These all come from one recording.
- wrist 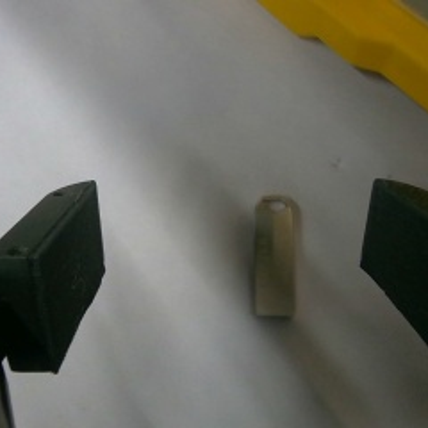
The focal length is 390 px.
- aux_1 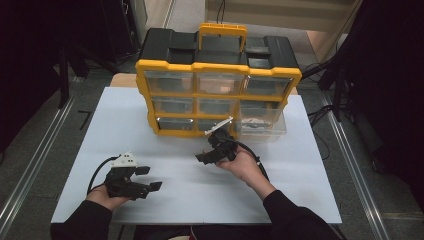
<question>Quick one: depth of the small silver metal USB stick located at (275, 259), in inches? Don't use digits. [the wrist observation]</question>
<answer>five inches</answer>
